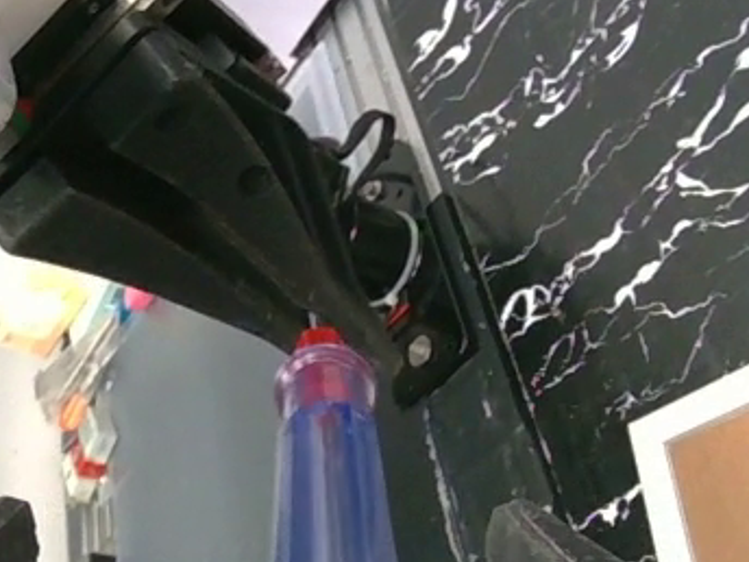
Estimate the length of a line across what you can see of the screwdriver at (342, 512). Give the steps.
True size ~ 1.9 cm
Opposite edges: (275, 512), (388, 512)
Apparent size = 388 - 275 = 113 px
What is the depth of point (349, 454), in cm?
17.8
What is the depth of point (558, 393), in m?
0.489
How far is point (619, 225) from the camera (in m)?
0.480
